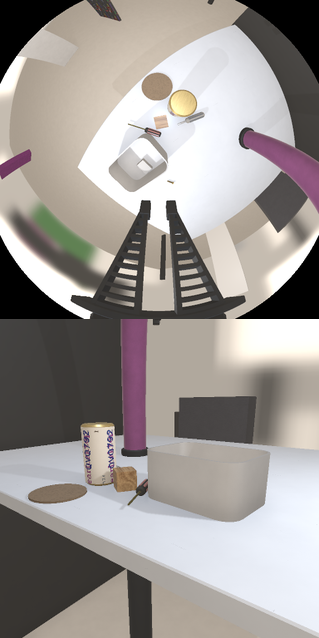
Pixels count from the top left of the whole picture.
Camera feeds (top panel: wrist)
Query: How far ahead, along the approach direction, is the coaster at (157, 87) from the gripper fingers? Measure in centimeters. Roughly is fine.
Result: Approximately 29 centimeters.
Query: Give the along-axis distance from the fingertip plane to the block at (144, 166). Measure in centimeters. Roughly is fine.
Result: Approximately 27 centimeters.
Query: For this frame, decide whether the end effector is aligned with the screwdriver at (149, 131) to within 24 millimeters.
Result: No.
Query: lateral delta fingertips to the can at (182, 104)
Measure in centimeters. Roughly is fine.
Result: Right 5 centimeters.
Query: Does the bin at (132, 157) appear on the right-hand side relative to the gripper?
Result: No.
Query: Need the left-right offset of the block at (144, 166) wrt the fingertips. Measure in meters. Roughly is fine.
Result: Left 0.05 meters.
